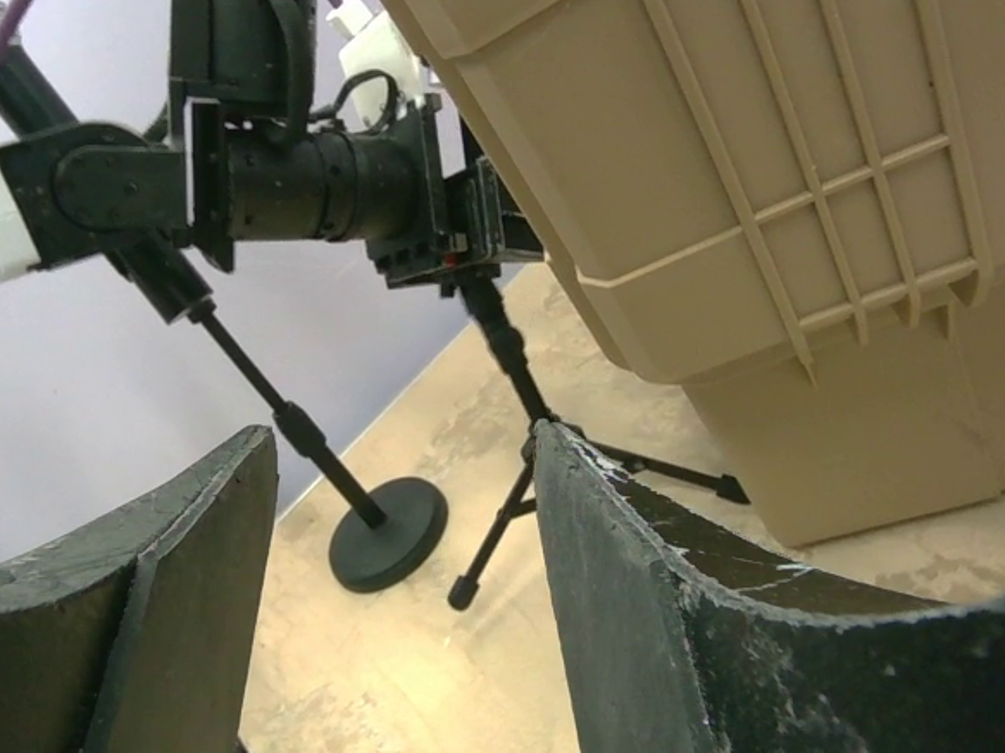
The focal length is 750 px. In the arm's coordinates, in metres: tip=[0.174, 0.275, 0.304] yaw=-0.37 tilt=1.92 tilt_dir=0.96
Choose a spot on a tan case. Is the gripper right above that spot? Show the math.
Tan case: at (792, 114)
Going straight down, the gripper lands: below the image
Error right in the image ≈ 0.124 m
Error up in the image ≈ 0.082 m
Image right, in the arm's axes = (cos(yaw), sin(yaw)) = (cos(-0.37), sin(-0.37)) = (0.932, -0.362)
Image up, in the arm's axes = (-sin(yaw), cos(yaw)) = (0.362, 0.932)
Move = error right × image right + error up × image up = 0.124 × (0.932, -0.362) + 0.082 × (0.362, 0.932) = (0.145, 0.032) m
Goal = tip + move = (0.174, 0.275) + (0.145, 0.032) = (0.319, 0.307) m
Distance to move = √(0.145² + 0.032²) = 0.148 m
Lined up (within 0.02 m)? 0.148 ≥ 0.02, so no
